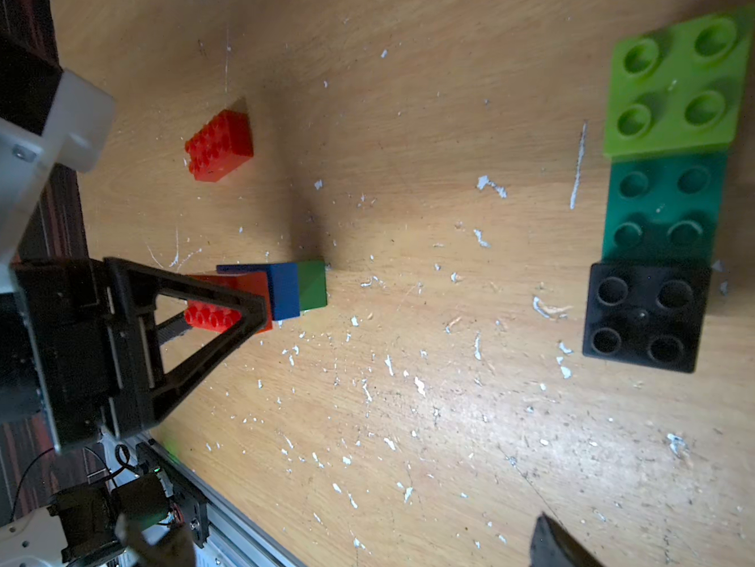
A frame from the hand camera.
With only the camera's flash as light, would the lime brick at (677,87) receive more flash light than the long red brick at (220,141)? Return JSON.
=> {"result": "yes"}
If someone pokes the right side of the long red brick at (220,141) from the camera's perspective, does it slide farther or closer with respect to the black brick at (645,316)? Return JSON.
=> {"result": "farther"}
Which would survive longer if the image were gradually cropped from the right: the black brick at (645,316) or the long red brick at (220,141)? Return JSON.
=> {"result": "the long red brick"}
If the camera's view of one object were obstructed by the other after lining them up, which would be getting obstructed, the long red brick at (220,141) or the lime brick at (677,87)? Return JSON.
=> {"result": "the long red brick"}
Suppose a half-photo thumbnail must exclude the lime brick at (677,87). Which half, right or left, should it show? Return JSON.
=> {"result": "left"}
Scanning upward from the bottom edge of the image, which of the black brick at (645,316) or the long red brick at (220,141) do you hit first? Return JSON.
=> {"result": "the black brick"}
